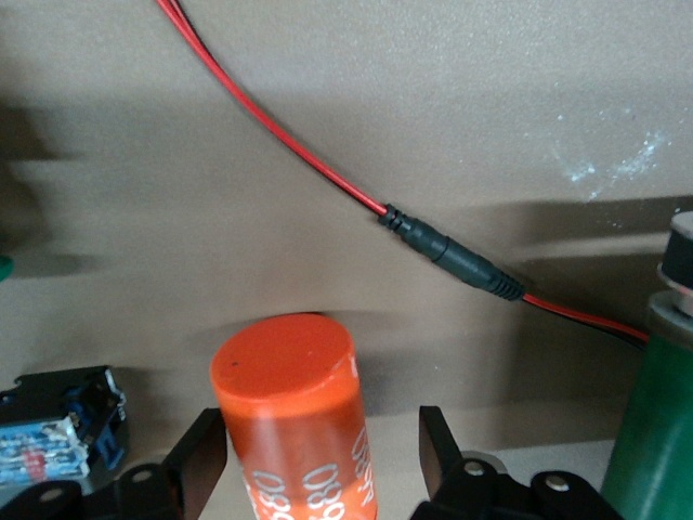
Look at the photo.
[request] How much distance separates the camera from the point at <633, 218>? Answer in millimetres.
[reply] 150
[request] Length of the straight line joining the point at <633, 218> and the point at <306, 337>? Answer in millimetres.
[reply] 124
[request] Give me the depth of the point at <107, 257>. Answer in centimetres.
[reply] 14.0
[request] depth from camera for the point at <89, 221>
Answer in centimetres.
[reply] 13.5
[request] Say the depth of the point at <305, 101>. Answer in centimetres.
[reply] 12.6
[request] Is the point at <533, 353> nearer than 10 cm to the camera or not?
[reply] no
